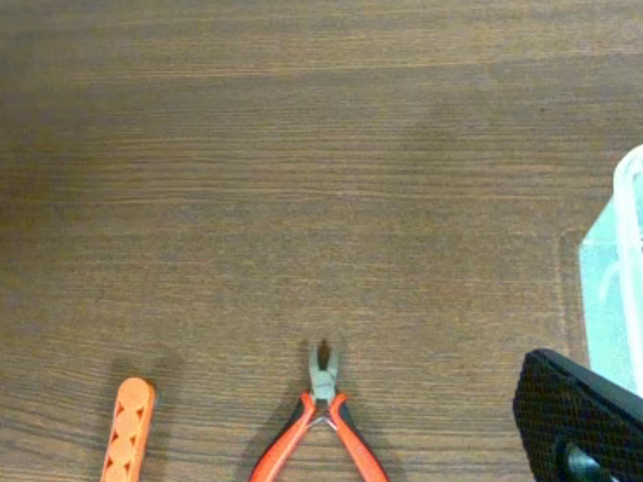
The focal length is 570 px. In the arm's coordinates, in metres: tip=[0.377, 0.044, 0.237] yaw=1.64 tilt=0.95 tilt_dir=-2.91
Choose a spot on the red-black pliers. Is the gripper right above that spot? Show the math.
Red-black pliers: at (319, 397)
Spot straight below the gripper: (345, 445)
Error right in the image ≈ -0.013 m
Error up in the image ≈ 0.024 m
Image right, in the arm's axes = (cos(yaw), sin(yaw)) = (cos(1.64), sin(1.64)) = (-0.069, 0.998)
Image up, in the arm's axes = (-sin(yaw), cos(yaw)) = (-0.998, -0.069)
Move = error right · image right + error up · image up = -0.013 · (-0.069, 0.998) + 0.024 · (-0.998, -0.069) = (-0.023, -0.015) m
New position = tip + move = (0.377, 0.044) + (-0.023, -0.015) = (0.354, 0.029) m
Distance to move = √((-0.023)² + (-0.015)²) = 0.027 m
Lined up (within 0.02 m)? 0.027 ≥ 0.02, so no
